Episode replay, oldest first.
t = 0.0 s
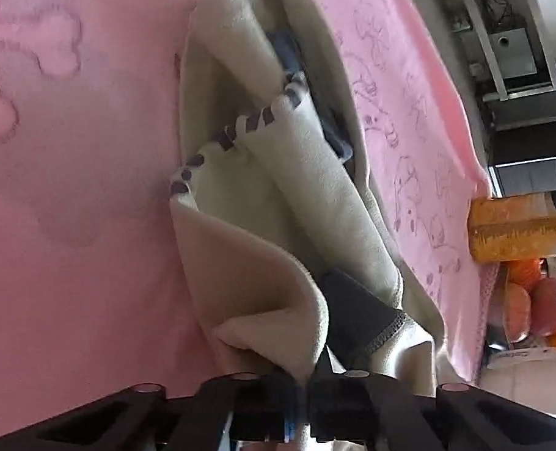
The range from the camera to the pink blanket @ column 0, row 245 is 13 cm.
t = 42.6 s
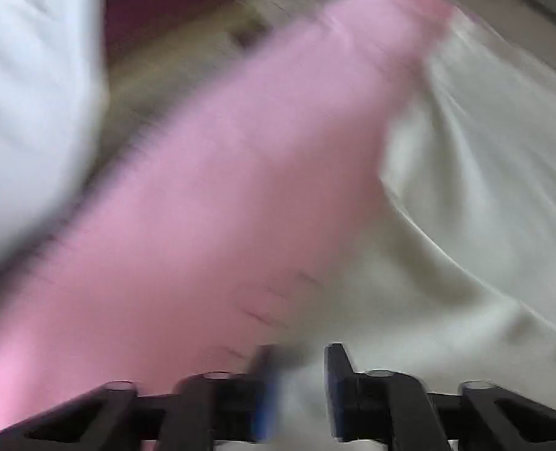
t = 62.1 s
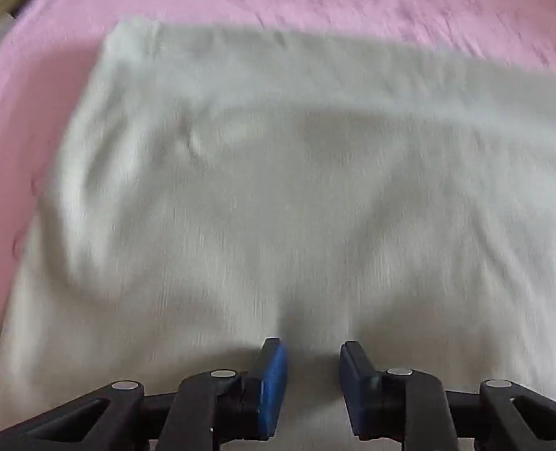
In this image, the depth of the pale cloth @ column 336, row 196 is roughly 19 cm.
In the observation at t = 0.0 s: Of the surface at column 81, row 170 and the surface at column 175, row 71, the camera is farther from the surface at column 175, row 71.
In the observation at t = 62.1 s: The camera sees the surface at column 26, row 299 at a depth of 16 cm.
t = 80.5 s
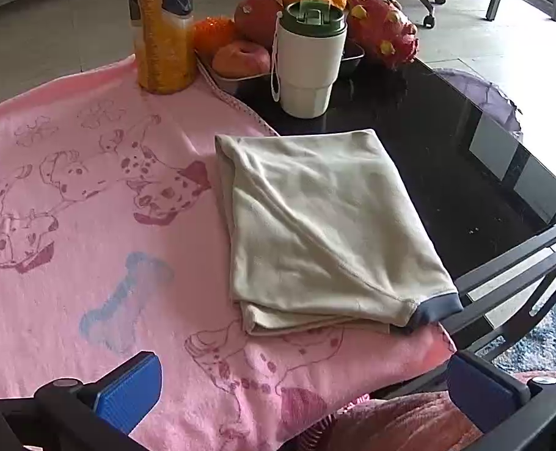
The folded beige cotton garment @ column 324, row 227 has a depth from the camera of 41 cm.
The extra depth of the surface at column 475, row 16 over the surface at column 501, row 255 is 139 cm.
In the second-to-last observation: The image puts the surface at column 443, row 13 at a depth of 31 cm.
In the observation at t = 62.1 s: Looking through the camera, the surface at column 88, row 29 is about 28 cm away.
